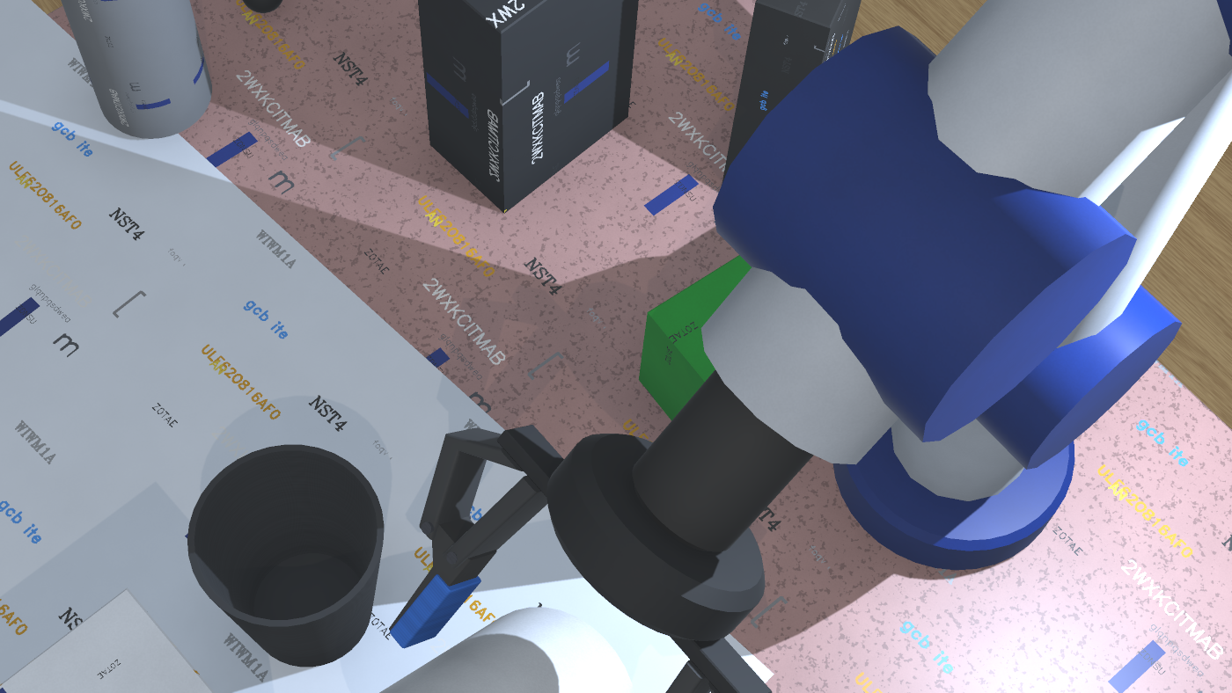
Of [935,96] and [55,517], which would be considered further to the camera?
[55,517]

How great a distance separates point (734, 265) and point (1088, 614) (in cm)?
24.8

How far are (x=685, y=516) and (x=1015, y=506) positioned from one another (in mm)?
328

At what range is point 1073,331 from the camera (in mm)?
708

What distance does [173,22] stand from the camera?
0.906 metres

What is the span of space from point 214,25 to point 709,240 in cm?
31.6

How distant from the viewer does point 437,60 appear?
0.902 metres

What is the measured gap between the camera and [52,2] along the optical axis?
2.026 metres

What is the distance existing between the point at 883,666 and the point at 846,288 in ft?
1.241

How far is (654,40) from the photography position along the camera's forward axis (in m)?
1.029

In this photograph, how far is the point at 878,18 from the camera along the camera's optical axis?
207.0 cm

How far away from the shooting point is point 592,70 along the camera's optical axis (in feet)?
3.038

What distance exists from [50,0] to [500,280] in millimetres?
1281

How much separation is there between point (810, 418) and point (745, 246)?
59 mm

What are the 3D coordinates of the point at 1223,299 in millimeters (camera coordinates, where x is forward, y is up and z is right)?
(1915, 51, 662)

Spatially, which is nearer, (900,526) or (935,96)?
(935,96)

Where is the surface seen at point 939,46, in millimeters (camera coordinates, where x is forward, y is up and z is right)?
(2056, 352, 378)

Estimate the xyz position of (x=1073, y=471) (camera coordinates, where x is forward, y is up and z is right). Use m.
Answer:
(0.879, -0.063, 0.229)

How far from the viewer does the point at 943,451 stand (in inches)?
32.60

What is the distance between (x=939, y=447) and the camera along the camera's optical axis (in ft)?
2.715

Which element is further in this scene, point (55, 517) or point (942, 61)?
point (55, 517)
